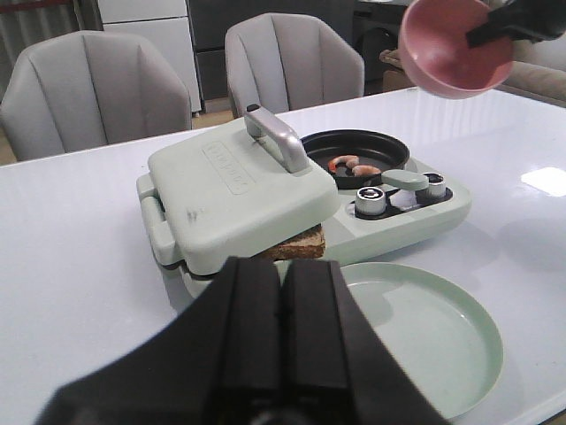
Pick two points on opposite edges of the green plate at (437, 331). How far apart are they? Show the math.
True size ≈ 15.6 cm
Opposite edges: (386, 263), (486, 394)
Size in pixels = √((486 − 386)² + (394 − 263)²) = 165 px
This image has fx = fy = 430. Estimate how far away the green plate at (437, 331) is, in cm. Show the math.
Depth = focal length × true size ÷ size in pixels = 430 × 15.6 ÷ 165 = 40.7 cm
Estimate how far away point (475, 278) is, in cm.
47.5
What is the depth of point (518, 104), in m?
0.968
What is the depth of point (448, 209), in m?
0.491
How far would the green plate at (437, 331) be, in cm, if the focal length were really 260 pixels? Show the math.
Depth = focal length × true size ÷ size in pixels = 260 × 15.6 ÷ 165 = 24.6 cm
